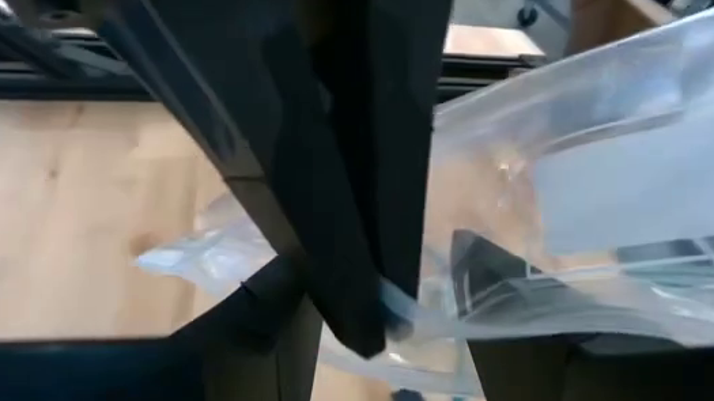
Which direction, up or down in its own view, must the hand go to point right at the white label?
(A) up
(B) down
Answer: A
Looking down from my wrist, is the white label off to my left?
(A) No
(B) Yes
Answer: A
